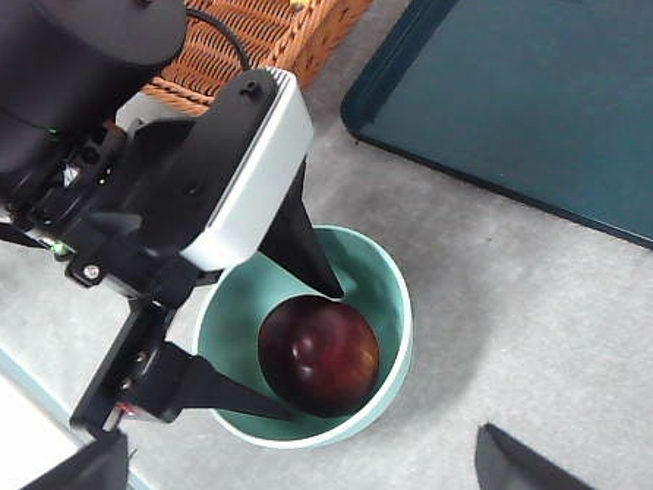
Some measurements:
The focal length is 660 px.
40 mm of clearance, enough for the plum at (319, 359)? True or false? false
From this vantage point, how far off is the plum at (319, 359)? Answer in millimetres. around 311 mm
